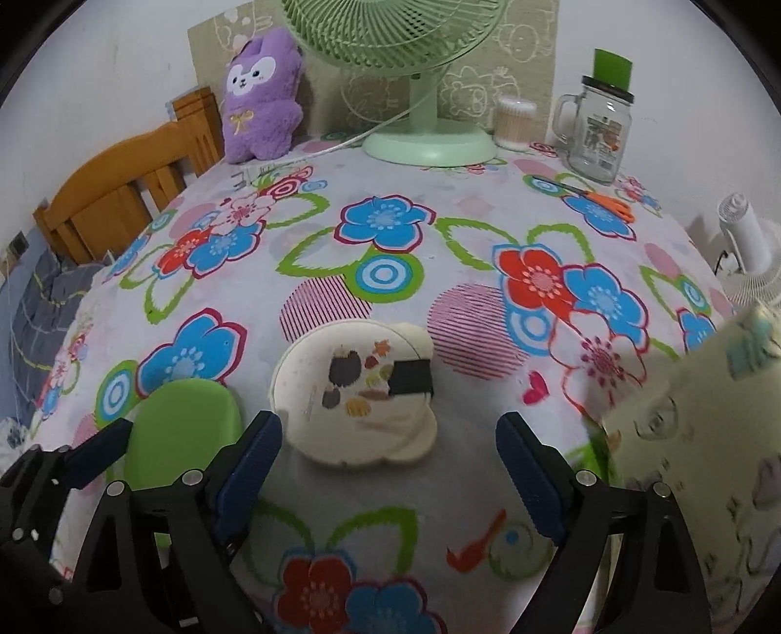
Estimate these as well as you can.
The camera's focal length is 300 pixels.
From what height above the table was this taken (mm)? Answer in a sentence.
It's 126 millimetres up.
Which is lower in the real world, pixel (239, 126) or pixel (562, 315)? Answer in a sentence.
Pixel (562, 315) is lower.
